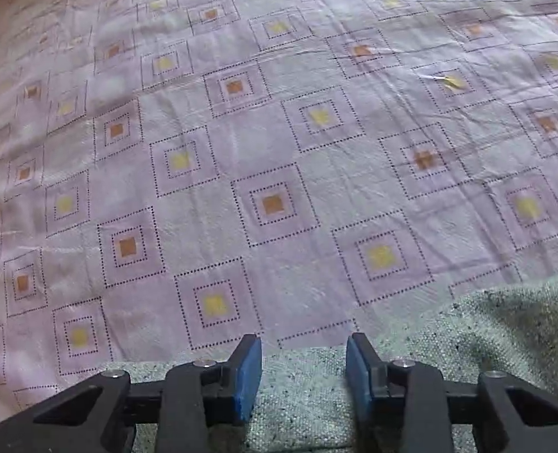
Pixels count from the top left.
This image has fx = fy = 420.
Quick check: how far is point [160, 63] from the purple patterned bed sheet at pixel [275, 135]? Tell me briefly.
roughly 4.5 in

please estimate depth for the purple patterned bed sheet at pixel [275, 135]
Tell me briefly.
Looks like 9.2 in.

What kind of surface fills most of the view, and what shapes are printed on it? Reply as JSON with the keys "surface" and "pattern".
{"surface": "fabric sheet", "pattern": "squares"}

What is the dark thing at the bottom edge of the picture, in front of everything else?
It is the gripper, with two dark fingers pointing up into the view.

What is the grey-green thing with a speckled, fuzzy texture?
A piece of fabric

So how far away from us is point [391, 214] in this picture? Tell me briefly.
Estimated at 7.9 in.

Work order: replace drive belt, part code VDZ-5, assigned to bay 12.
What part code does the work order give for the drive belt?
VDZ-5

What is the distance between the camera and point [116, 285]? Answer in a sentence.
I'd say 8.5 in.

